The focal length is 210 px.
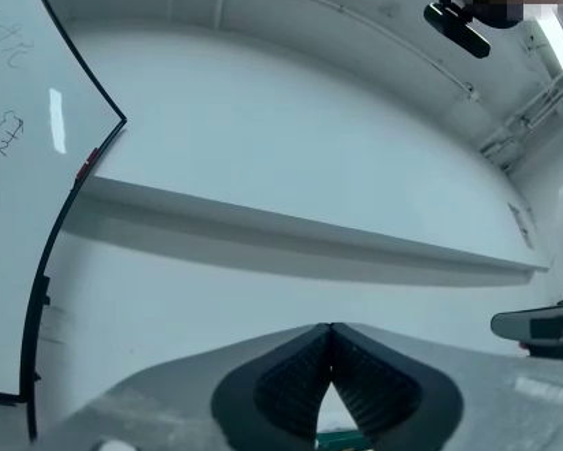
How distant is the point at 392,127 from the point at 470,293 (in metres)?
1.214

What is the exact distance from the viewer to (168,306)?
23.71 inches

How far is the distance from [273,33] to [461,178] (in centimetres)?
191.0

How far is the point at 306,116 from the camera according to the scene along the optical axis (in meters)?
0.949

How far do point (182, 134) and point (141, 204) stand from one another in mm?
284

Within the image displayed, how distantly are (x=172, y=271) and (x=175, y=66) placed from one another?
40.88 inches

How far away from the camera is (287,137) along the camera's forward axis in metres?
0.837

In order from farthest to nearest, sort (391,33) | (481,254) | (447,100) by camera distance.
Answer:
(447,100), (391,33), (481,254)

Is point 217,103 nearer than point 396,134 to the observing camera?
Yes

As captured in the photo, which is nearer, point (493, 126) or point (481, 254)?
point (481, 254)

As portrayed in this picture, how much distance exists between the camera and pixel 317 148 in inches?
33.55

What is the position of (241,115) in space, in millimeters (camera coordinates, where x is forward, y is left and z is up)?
(830, 186, 467)

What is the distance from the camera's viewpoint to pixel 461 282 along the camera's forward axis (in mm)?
918

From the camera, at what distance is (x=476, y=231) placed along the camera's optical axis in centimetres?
92.2

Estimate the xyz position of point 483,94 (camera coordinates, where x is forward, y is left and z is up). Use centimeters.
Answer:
(132.0, -210.1, 144.8)

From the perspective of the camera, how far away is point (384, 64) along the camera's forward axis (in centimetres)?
135.8

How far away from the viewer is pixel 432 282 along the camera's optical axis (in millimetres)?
868

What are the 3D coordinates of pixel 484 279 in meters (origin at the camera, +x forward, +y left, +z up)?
(0.982, -1.380, -0.399)

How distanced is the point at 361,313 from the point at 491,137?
272.3 cm

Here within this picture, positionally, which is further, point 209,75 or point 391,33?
point 391,33

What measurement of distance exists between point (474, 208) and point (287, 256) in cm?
136.8

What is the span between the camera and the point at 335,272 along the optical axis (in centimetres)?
78.2

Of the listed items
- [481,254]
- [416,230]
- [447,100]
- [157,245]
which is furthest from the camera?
[447,100]
